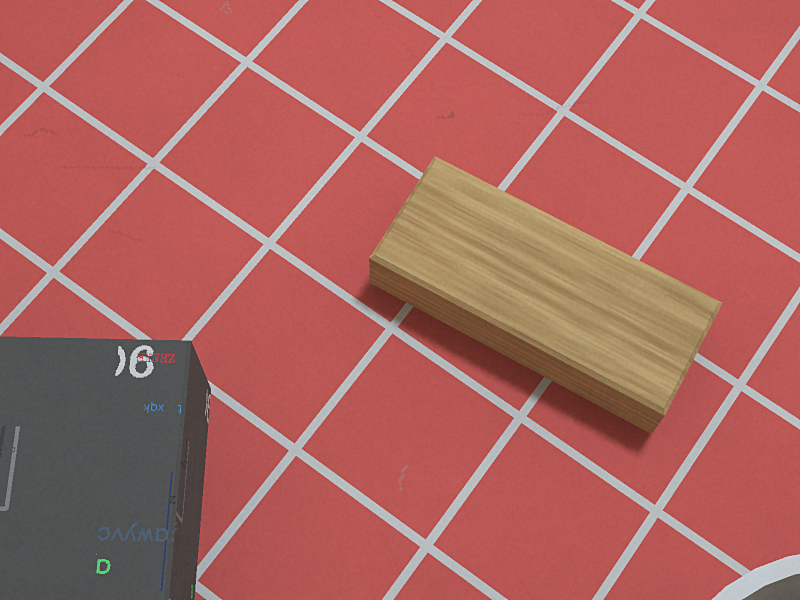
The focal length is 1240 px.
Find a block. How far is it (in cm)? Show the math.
Pixel: (543, 293)
Edges: (395, 217), (688, 369)
Span in the image = √((688 − 395)² + (369 − 217)²) = 330 px
Physical span ≈ 8.2 cm
Distance from the camera = focal length × physical span ÷ span in the image = 1240 × 8.2 ÷ 330 = 30.8 cm
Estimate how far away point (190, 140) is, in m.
0.35
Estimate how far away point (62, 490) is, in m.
0.27
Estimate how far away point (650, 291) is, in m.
0.31
